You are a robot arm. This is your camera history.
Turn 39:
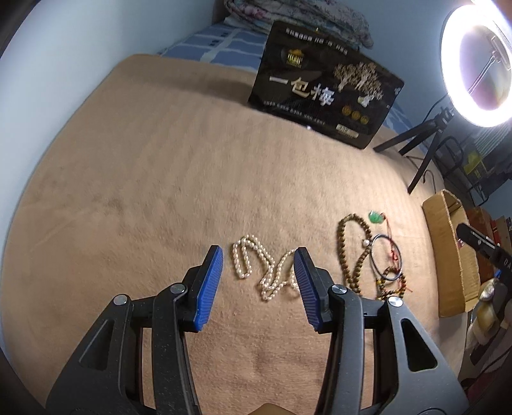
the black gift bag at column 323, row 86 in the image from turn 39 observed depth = 26 centimetres
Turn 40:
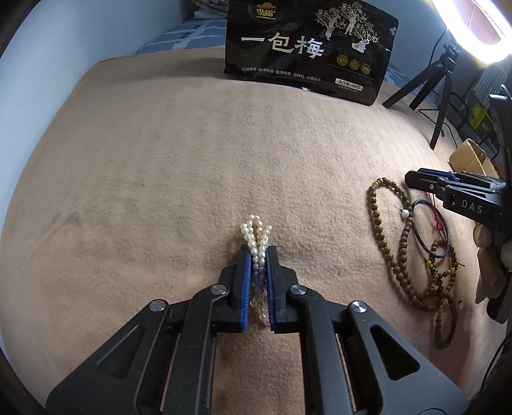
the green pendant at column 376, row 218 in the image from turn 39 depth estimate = 26 centimetres
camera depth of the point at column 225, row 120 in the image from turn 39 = 26 centimetres
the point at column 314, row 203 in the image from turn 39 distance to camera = 24 centimetres
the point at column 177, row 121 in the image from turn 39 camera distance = 24 centimetres
